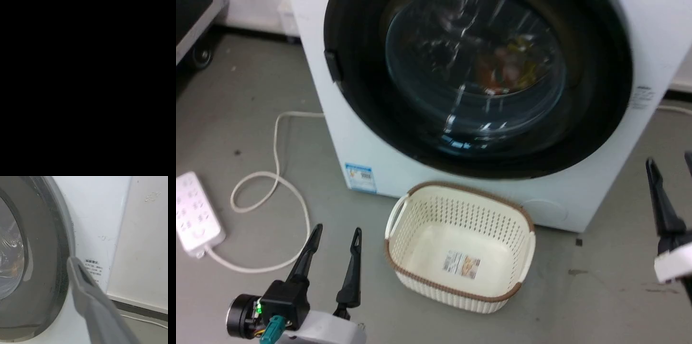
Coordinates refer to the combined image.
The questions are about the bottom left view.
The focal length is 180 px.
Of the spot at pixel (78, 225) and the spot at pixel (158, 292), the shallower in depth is the spot at pixel (78, 225).
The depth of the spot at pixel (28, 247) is 11.9 inches.
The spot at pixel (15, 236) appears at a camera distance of 13.8 inches.
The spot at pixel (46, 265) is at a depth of 11.7 inches.
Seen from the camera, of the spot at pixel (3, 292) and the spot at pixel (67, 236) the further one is the spot at pixel (3, 292).
